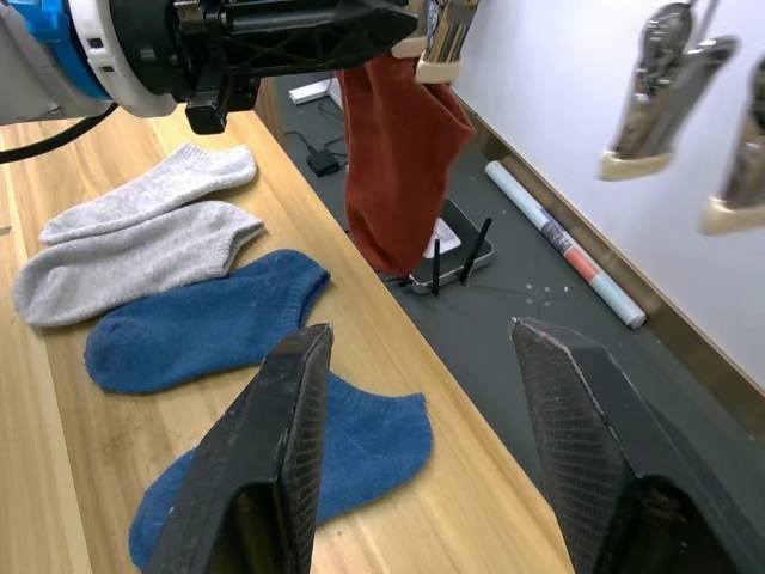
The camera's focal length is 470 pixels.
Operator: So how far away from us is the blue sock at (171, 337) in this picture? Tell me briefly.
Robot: Estimated at 0.336 metres.
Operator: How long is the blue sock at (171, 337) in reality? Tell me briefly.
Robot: It's about 0.174 metres long.
